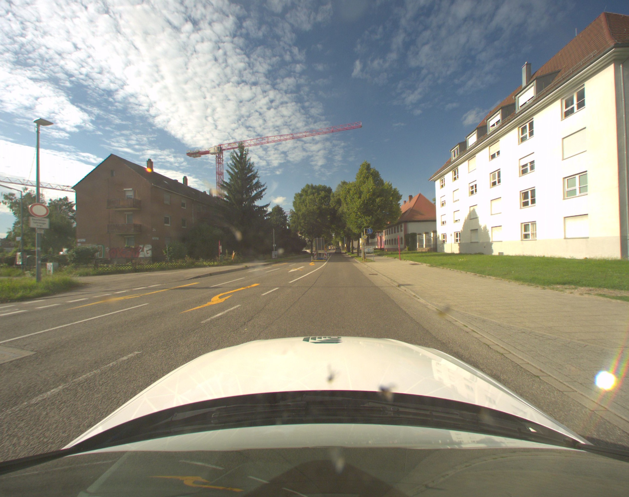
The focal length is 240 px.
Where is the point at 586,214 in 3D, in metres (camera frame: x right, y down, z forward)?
(16.89, -2.06, 14.87)

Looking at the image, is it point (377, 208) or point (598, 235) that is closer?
point (598, 235)

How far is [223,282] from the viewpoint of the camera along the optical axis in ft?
37.0

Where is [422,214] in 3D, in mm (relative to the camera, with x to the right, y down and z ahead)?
(23990, -7505, 54269)

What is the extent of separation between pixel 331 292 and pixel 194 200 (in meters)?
34.3

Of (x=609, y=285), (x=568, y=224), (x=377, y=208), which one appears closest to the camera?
(x=609, y=285)

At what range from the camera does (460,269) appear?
43.1ft

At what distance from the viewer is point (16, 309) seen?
23.6 feet

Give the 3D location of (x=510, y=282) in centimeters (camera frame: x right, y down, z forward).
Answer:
(724, 132, 889)

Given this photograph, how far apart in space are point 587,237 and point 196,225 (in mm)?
42052

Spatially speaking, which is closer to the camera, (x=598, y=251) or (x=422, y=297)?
(x=422, y=297)

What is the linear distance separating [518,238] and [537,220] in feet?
7.87

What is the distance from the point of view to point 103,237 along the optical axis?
2769 cm

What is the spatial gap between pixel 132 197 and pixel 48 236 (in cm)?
2195

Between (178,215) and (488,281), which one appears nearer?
(488,281)

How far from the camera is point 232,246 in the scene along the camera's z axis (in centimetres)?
3695

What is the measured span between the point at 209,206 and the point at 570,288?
4339 cm

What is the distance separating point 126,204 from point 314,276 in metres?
26.0

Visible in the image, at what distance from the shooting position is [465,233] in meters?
28.8

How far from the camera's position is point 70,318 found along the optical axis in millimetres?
5681

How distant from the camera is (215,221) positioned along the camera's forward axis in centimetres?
4223

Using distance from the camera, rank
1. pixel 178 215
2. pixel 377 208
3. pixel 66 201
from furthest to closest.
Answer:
pixel 66 201
pixel 178 215
pixel 377 208

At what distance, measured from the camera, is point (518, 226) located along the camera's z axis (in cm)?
2038
